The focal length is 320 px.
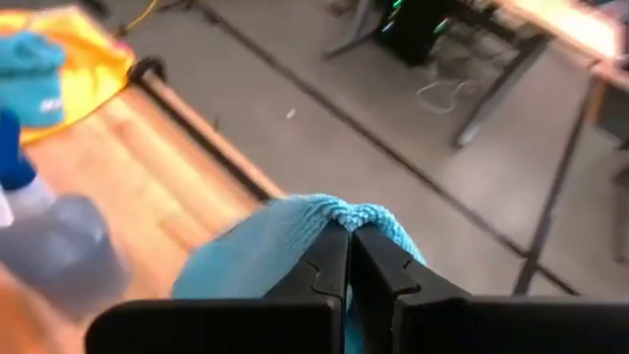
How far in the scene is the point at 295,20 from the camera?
2.788m

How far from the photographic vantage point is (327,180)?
1.813m

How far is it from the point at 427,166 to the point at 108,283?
6.584 feet

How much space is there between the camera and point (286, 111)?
2066 millimetres

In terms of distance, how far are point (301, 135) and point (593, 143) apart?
2911 mm

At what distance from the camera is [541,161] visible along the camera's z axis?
2567 millimetres

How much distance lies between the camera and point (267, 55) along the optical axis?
2.386 metres

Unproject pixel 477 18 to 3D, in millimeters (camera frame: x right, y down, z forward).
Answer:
(1184, -1218, 2409)

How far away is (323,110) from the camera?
2174mm

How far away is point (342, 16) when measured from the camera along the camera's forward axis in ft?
9.962

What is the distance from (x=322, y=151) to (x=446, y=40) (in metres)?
2.113

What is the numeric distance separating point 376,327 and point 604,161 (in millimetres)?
3781

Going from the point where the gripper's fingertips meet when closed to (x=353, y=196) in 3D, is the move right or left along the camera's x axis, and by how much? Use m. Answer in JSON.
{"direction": "right", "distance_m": 0.169}

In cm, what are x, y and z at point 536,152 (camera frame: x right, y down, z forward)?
(178.0, -21.2, 262.9)

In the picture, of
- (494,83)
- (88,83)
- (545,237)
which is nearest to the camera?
(88,83)

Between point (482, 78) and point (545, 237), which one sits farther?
point (482, 78)

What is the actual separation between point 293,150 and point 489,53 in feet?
7.658

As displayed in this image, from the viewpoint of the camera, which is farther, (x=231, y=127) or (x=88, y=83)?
(x=231, y=127)

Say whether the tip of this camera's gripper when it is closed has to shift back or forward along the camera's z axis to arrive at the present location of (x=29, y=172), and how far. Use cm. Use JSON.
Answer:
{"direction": "forward", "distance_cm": 13.6}

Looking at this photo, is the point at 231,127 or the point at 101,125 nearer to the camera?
the point at 101,125

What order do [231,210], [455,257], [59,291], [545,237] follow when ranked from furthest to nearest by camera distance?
[545,237], [455,257], [231,210], [59,291]

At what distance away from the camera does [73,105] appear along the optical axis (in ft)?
1.831

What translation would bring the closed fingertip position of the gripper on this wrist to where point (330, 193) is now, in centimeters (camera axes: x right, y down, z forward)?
(4.1, 6.3, 165.8)

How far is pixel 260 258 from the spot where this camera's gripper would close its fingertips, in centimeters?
3.3

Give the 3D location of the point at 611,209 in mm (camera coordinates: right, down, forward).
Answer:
(2245, 244, 2447)

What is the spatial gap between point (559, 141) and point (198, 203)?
3.346 m

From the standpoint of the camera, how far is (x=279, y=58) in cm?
240.0
